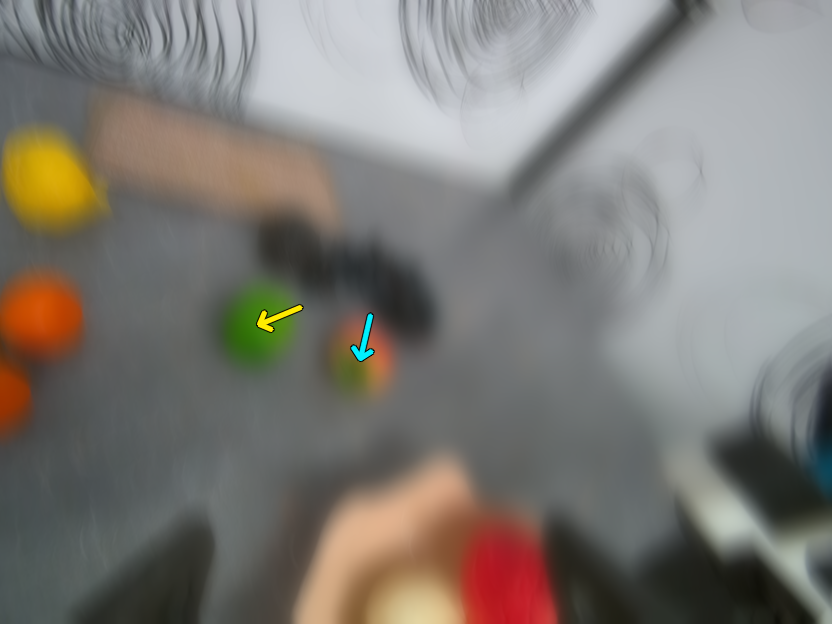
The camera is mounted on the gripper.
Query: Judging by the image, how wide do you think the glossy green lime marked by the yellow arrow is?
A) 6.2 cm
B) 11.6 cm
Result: A
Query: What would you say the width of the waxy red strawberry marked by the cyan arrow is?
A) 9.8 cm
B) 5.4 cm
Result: B
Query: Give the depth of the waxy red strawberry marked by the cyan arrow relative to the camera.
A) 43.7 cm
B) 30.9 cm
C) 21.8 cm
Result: B
